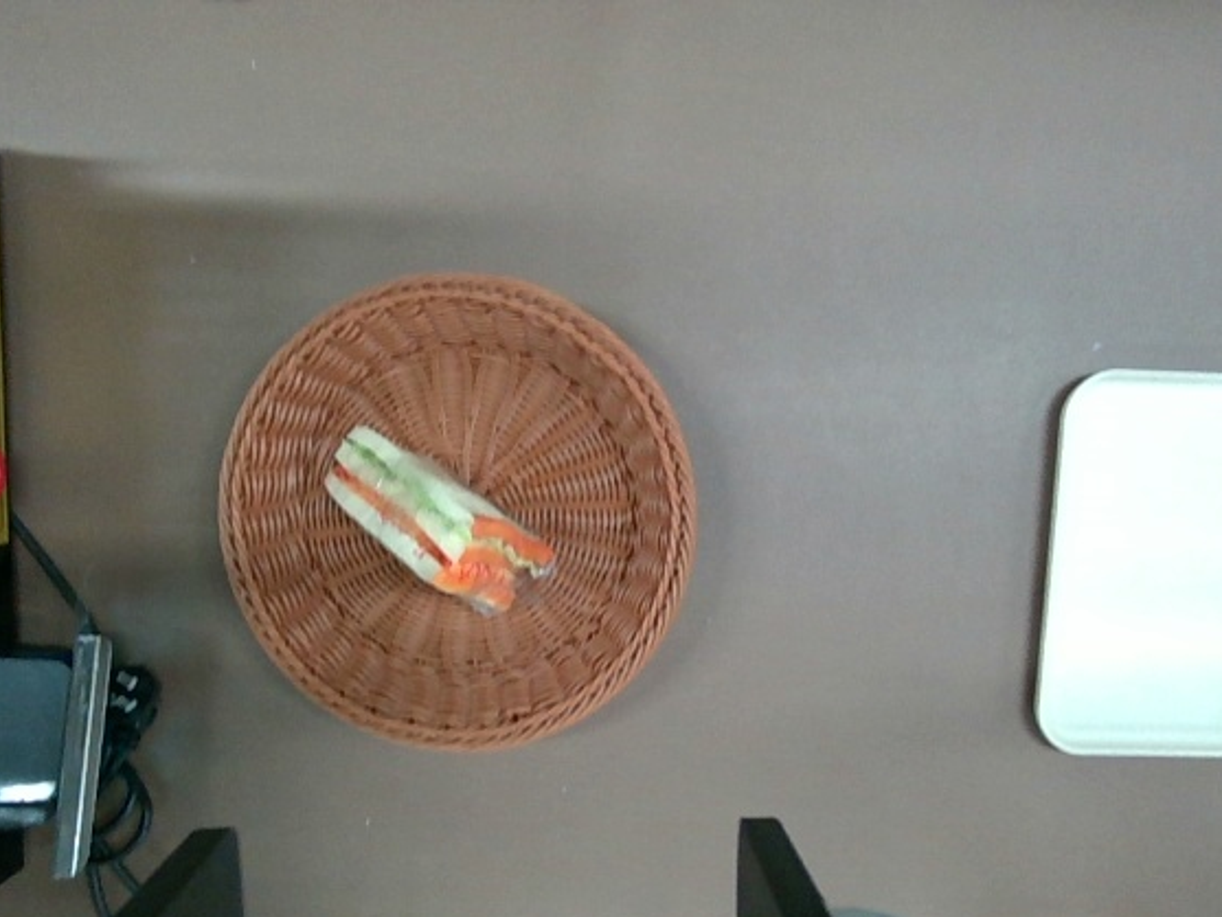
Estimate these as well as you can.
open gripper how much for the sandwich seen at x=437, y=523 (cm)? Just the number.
5.4
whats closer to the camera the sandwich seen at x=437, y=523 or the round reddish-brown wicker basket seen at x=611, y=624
sandwich
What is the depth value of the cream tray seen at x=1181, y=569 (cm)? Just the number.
58.3
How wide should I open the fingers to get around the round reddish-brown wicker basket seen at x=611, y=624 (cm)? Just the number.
29.2
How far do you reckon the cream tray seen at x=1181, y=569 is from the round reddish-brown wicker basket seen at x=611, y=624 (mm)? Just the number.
395
